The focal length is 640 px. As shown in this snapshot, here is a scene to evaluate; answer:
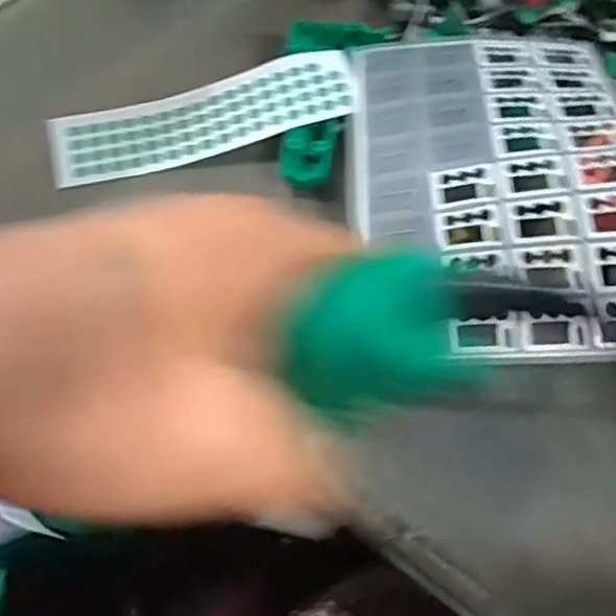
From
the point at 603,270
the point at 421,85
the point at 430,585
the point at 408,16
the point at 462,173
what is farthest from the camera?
the point at 408,16

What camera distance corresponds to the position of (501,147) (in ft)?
1.353

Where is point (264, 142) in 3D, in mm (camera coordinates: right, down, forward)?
(-31, -119, 461)

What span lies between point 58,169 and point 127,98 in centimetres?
9.1

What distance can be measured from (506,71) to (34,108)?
0.346 meters

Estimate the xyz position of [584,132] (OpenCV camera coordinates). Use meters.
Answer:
(0.179, -0.114, 0.416)

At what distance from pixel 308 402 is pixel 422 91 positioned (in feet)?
1.219

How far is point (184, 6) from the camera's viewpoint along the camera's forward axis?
1.876 ft

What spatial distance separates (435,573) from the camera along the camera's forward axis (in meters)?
0.327

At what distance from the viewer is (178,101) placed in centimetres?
49.0

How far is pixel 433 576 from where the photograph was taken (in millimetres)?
327

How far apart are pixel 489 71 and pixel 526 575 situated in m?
0.334

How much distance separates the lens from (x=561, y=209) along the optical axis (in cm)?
38.0

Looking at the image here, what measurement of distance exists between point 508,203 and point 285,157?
0.506ft

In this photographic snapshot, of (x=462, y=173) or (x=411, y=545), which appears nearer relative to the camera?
(x=411, y=545)

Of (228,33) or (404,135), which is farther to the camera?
(228,33)

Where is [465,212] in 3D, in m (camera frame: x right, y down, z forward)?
(0.097, -0.059, 0.395)

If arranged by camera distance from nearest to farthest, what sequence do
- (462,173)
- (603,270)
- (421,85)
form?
(603,270)
(462,173)
(421,85)

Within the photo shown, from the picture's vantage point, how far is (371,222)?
41.2 cm

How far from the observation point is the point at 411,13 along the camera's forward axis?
0.533 meters

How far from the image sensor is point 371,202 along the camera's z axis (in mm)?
421

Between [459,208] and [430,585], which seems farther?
[459,208]

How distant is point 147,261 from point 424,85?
0.385 metres
